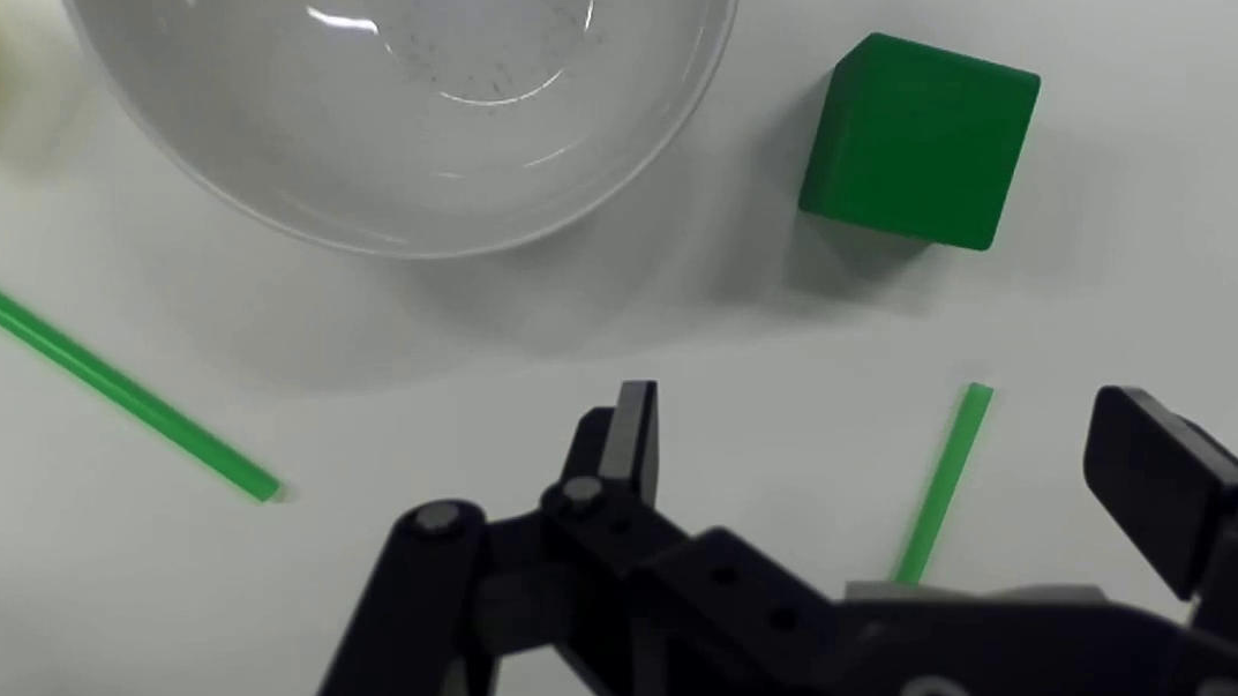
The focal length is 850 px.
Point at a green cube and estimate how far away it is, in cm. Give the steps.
Location: (927, 113)
Opposite edges: (895, 232), (943, 51)
Span in the image = √((943 − 895)² + (232 − 51)²) = 187 px
Real span ≈ 5.0 cm
Distance from the camera = focal length × real span / span in the image = 850 × 5.0 / 187 = 22.7 cm
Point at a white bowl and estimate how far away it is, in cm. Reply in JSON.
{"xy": [414, 79], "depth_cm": 25.8}
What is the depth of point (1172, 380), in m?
0.300
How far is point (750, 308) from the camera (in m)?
0.290
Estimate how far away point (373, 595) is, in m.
0.095
